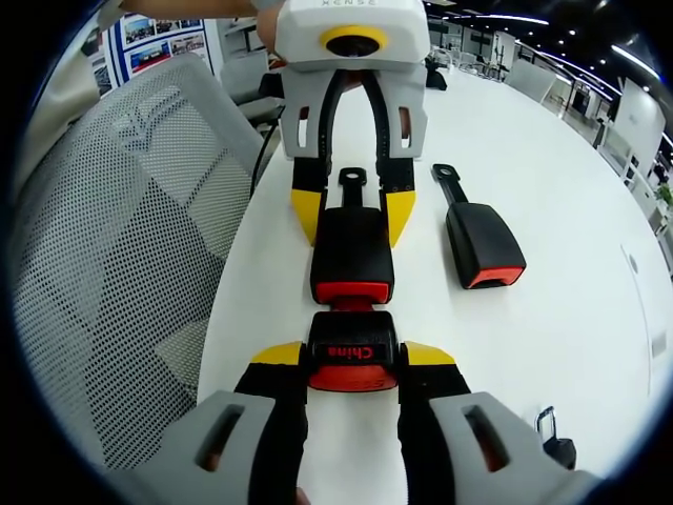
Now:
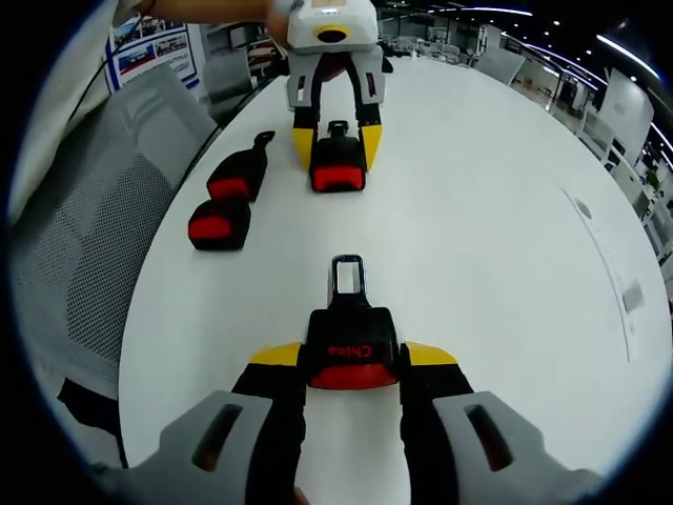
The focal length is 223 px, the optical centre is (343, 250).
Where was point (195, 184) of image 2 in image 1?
[258, 238]
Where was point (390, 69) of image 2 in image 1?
[442, 86]
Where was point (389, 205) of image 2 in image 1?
[526, 296]
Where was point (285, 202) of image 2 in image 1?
[426, 295]
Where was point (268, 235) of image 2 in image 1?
hidden
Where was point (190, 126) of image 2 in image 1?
[233, 140]
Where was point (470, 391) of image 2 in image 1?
on the gripper
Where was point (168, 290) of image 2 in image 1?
hidden
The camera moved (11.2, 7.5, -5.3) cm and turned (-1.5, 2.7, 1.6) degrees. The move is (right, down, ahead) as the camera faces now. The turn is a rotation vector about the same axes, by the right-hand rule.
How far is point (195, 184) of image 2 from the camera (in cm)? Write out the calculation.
Match in image 1: (258, 238)
Lens distortion: too large to triangulate
Estimated depth: about 24.1 cm
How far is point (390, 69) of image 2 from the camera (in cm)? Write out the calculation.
Match in image 1: (442, 86)
Lens distortion: too large to triangulate
Estimated depth: about 53.4 cm
